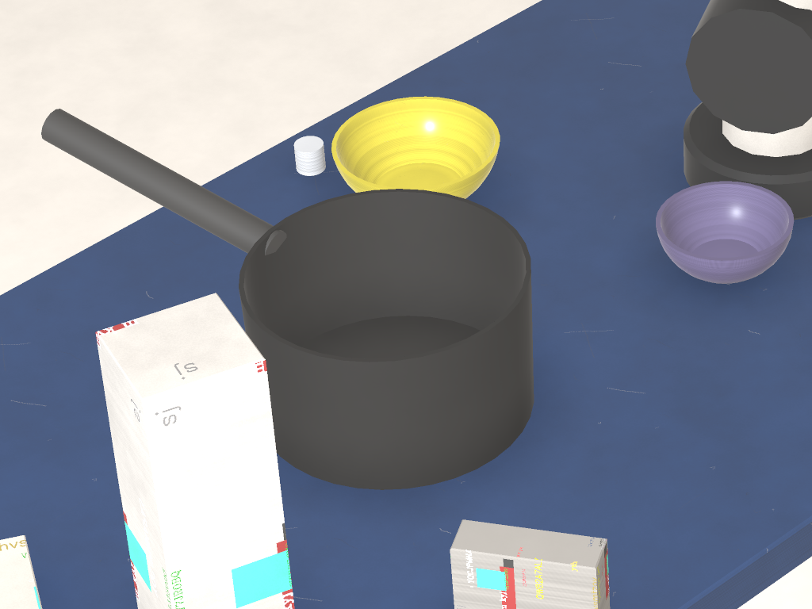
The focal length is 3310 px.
Question: Range to the cap seen at 309,155?
a) 7.1 ft
b) 4.5 ft
c) 2.9 ft
Answer: a

Question: Range to the spot at pixel 541,27?
a) 12.3 ft
b) 7.5 ft
c) 20.0 ft
Answer: b

Question: Range to the spot at pixel 123,502?
a) 5.9 ft
b) 3.4 ft
Answer: a

Question: Range to the pot seen at 369,308?
a) 6.7 ft
b) 10.4 ft
Answer: a

Question: Range to the bowl seen at 417,147?
a) 14.8 ft
b) 10.3 ft
c) 7.1 ft
Answer: c

